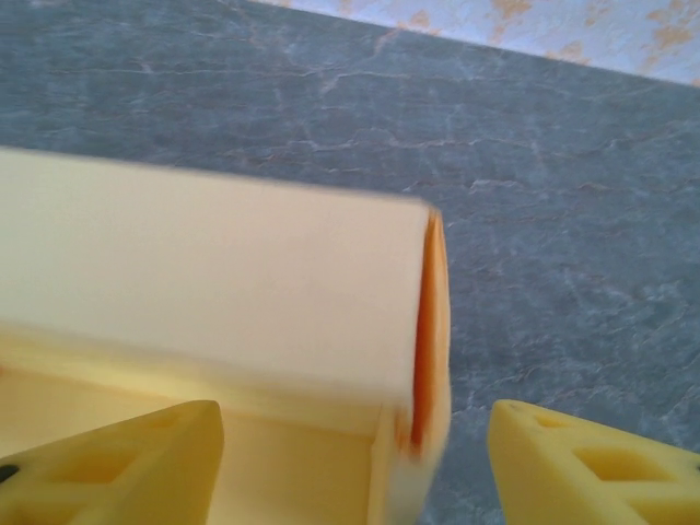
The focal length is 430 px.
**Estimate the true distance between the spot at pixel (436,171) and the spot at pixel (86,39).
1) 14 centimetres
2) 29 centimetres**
2

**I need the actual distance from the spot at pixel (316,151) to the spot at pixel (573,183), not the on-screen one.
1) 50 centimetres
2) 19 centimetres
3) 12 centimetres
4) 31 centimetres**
2

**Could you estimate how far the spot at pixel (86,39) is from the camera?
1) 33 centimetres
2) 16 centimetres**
1

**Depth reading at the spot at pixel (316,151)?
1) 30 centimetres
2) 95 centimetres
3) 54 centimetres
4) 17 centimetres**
1

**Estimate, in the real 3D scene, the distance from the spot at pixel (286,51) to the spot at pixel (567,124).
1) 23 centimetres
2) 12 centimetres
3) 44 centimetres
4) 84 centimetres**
1

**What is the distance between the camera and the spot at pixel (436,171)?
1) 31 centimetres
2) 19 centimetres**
1

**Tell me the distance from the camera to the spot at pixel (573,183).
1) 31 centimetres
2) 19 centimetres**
1

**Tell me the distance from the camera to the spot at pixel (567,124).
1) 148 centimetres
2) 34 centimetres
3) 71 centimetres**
2

